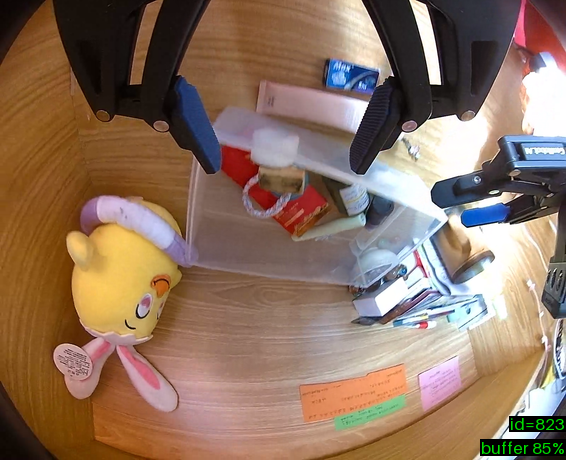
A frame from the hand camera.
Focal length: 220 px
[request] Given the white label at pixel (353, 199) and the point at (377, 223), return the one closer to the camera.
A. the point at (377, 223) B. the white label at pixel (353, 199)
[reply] B
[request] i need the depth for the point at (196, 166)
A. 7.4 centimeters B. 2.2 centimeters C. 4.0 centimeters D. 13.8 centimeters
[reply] D
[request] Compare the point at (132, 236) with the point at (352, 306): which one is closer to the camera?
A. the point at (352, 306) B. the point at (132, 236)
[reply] B
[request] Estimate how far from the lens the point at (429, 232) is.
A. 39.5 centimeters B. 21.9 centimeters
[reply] B
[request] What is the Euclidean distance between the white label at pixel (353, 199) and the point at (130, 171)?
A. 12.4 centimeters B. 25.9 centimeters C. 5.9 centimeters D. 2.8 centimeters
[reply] B
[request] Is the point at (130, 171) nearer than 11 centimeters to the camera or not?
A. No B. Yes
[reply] A
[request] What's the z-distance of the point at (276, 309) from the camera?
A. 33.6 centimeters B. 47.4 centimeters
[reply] A
